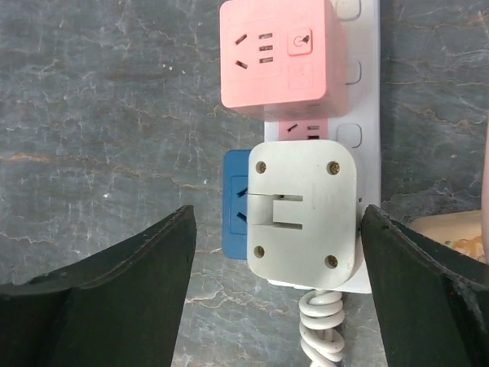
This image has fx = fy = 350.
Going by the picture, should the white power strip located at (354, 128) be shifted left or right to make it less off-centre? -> left
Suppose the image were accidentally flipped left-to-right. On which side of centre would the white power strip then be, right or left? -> left
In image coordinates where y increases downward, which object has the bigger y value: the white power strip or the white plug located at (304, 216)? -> the white plug
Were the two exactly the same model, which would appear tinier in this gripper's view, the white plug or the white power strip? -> the white power strip
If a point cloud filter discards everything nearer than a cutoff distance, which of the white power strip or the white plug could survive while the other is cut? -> the white power strip
